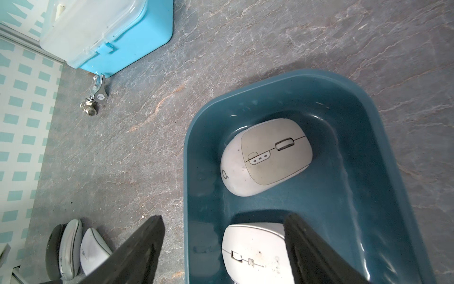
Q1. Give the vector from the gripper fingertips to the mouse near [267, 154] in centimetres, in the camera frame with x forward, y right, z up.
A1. (6.2, 4.3, 3.5)

